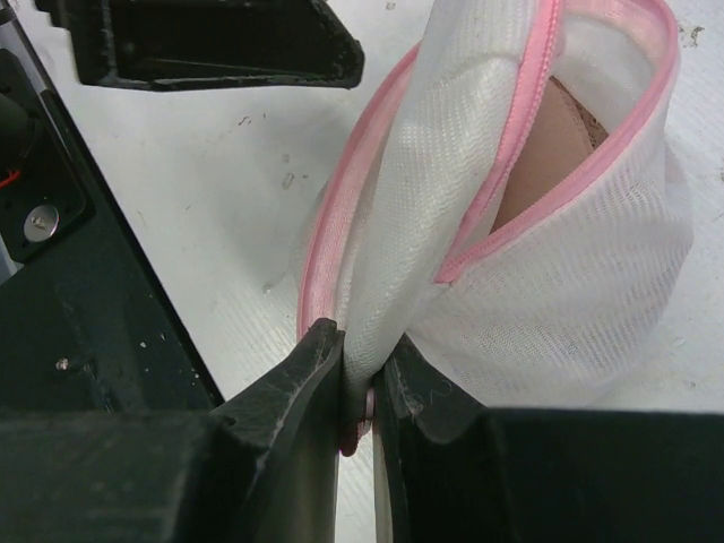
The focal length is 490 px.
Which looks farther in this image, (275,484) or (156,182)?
(156,182)

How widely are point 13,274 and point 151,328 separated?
0.13m

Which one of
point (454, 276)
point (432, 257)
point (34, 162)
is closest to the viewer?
point (432, 257)

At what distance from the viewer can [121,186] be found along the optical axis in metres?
0.36

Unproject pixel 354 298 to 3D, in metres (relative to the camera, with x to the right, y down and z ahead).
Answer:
(-0.002, 0.006, 0.114)

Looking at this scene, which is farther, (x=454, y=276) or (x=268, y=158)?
(x=268, y=158)

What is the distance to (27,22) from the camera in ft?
1.43

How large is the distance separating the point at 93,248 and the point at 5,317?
0.08 metres

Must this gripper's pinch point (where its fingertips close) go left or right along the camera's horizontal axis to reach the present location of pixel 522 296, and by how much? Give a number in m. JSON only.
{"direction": "right", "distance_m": 0.049}

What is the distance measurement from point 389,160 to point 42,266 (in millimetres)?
338

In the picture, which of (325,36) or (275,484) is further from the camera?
(325,36)

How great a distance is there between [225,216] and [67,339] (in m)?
0.14

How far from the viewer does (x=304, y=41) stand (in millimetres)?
155

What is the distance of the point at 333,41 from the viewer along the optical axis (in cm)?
15.8

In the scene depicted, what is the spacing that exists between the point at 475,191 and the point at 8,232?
38.7 centimetres

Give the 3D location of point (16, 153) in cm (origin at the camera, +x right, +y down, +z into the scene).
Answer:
(-25.7, -8.8, 36.4)

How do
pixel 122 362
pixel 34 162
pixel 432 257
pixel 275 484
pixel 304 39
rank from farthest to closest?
pixel 34 162 > pixel 122 362 > pixel 304 39 > pixel 432 257 > pixel 275 484

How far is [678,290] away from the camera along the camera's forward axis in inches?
9.79

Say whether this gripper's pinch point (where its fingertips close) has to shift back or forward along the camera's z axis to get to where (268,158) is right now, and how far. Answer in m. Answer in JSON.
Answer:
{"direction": "forward", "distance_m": 0.183}

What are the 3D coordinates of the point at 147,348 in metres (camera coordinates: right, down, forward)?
(-0.136, 0.049, 0.313)

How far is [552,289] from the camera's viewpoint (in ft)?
0.47

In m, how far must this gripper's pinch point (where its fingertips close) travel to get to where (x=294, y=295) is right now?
0.16

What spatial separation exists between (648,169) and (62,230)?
0.36 m

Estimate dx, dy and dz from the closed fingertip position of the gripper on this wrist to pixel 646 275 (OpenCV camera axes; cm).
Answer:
(9.3, -1.7, 0.6)

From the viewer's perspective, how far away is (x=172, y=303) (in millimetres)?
321

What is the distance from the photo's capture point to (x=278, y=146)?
33.3cm

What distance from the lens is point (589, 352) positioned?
17.0 centimetres
